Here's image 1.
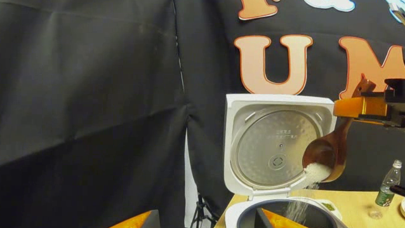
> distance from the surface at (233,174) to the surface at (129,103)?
44.2cm.
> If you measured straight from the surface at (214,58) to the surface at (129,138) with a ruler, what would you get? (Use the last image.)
59.0cm.
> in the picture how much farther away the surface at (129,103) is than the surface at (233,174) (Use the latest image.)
24.9cm.
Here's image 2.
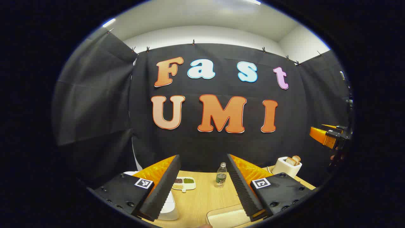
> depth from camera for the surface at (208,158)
76.8cm.
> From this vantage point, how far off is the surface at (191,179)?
58.9cm.
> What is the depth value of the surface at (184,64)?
81.5cm.
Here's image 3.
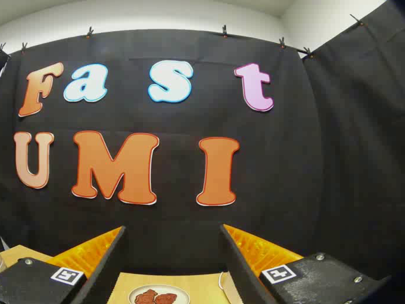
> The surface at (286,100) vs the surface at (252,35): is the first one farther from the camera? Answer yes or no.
No.
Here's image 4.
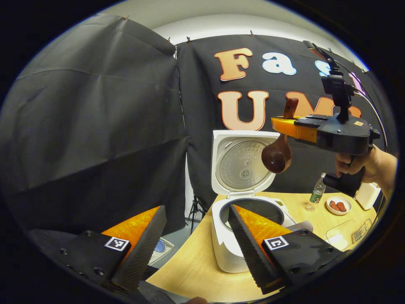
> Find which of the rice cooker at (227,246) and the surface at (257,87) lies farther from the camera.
The surface at (257,87).
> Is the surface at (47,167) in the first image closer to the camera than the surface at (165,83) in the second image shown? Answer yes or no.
Yes.
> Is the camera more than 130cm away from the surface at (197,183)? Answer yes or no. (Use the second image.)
No.
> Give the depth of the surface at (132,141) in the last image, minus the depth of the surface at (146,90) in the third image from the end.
-32.9cm.
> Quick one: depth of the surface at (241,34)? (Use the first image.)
86.7cm.
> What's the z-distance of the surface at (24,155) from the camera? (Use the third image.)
57.3cm.
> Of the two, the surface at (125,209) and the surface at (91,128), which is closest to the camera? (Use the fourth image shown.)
The surface at (91,128).
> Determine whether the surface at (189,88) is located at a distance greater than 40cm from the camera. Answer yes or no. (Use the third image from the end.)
Yes.
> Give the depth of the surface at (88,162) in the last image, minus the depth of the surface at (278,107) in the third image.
-47.1cm.
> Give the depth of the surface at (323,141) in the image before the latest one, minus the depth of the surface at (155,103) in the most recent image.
13.9cm.
